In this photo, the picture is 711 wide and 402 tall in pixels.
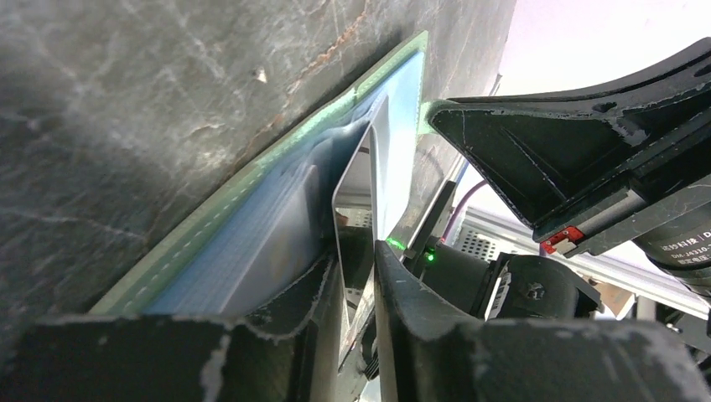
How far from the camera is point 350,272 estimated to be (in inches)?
5.53

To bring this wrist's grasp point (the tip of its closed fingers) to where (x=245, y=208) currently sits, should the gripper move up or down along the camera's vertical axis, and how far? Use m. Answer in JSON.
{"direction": "up", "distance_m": 0.017}

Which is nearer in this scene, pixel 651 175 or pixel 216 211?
pixel 216 211

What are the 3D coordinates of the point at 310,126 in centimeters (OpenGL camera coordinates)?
(-1.4, 2.2, -10.4)

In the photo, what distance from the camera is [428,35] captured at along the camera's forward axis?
0.565ft

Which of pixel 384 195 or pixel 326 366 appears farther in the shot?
pixel 384 195

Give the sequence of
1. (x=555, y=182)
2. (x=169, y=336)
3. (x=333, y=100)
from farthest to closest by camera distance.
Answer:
(x=555, y=182) > (x=333, y=100) > (x=169, y=336)

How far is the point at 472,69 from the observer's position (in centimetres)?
29.7

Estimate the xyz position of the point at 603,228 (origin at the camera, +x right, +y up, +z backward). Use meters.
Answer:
(0.110, -0.012, -0.163)

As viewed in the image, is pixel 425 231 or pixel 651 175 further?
pixel 425 231

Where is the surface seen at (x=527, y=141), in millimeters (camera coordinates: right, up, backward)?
(83, 30, -180)

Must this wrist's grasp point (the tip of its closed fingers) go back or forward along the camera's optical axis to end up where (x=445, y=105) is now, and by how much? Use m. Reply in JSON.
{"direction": "forward", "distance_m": 0.045}

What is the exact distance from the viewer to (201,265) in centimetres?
7.6

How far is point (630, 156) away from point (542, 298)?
16.2 centimetres

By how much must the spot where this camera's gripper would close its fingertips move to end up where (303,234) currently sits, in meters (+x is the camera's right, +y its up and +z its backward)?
(-0.015, 0.009, 0.043)

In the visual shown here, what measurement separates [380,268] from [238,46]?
7.1 centimetres

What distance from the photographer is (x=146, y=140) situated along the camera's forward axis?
0.06 metres

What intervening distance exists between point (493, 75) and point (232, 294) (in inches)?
17.01

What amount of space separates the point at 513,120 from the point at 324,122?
11.1 centimetres

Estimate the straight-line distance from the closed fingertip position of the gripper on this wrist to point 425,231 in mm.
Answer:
205

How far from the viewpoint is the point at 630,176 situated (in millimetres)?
153

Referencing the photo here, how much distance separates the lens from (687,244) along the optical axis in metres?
0.16

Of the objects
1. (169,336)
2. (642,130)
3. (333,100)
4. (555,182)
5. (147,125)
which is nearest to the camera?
(169,336)

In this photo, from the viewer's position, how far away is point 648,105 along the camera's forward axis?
0.462 feet

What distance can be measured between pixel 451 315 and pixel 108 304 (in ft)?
0.21

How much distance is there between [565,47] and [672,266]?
344 millimetres

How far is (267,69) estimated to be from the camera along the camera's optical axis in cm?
8.3
